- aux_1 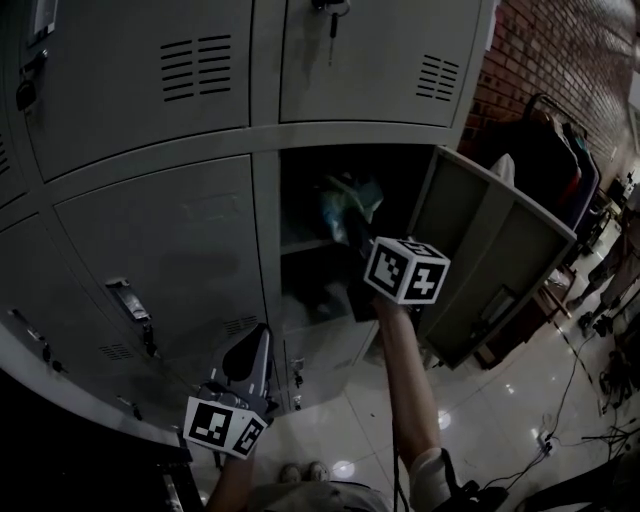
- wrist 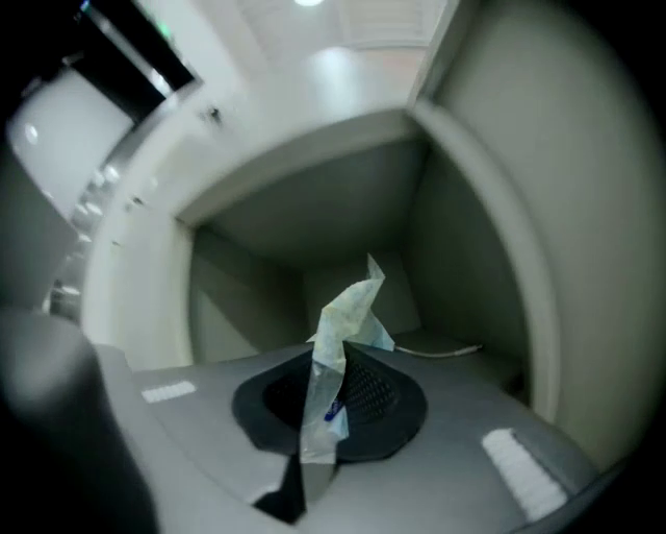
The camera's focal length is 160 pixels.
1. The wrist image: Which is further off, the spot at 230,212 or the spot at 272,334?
the spot at 272,334
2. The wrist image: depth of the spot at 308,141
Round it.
9cm
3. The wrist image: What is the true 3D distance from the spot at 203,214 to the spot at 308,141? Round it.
12cm
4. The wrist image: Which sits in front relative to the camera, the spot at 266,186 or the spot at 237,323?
the spot at 266,186
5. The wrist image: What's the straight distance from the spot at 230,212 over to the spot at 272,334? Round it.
20cm
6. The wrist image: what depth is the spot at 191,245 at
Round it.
13cm
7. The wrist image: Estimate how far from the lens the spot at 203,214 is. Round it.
12cm
